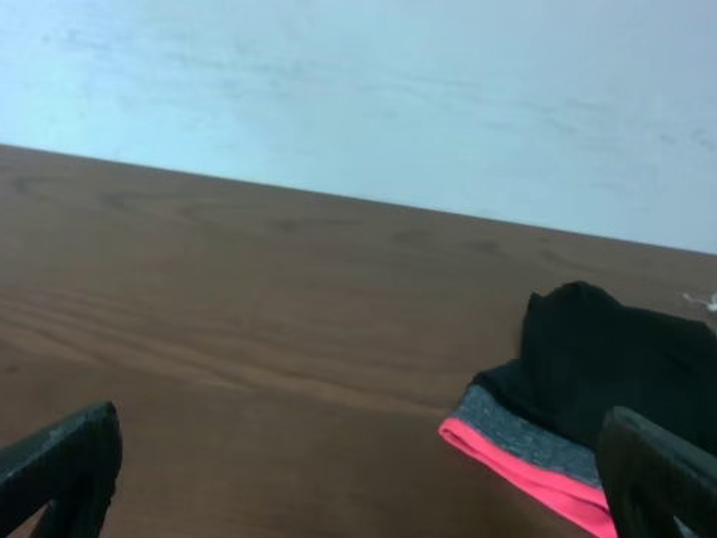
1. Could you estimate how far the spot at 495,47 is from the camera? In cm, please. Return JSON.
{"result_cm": 51.9}
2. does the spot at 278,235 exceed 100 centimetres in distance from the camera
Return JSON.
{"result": false}
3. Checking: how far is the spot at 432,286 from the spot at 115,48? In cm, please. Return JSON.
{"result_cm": 46.5}
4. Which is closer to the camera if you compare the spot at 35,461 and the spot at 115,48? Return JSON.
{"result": "spot at 35,461"}
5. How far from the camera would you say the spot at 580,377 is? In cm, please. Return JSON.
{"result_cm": 32.3}
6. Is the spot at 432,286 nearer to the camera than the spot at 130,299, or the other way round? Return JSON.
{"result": "spot at 130,299"}
